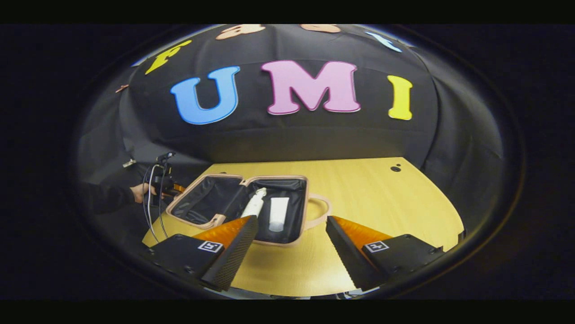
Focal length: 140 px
i need the depth for the tube at (279, 213)
[cm] A rough figure will do.
39 centimetres.

What is the true 3D distance from the tube at (279, 213) to the suitcase at (242, 204)? [cm] A rough figure will do.
12 centimetres.

Who is nearer to the camera, the desk at (359, 198) or the surface at (201, 148)?
The desk at (359, 198).

distance camera the suitcase at (242, 204)
[cm] A rough figure will do.
41 centimetres.

depth from camera for the surface at (218, 96)
[cm] A rough figure will do.
42 centimetres.

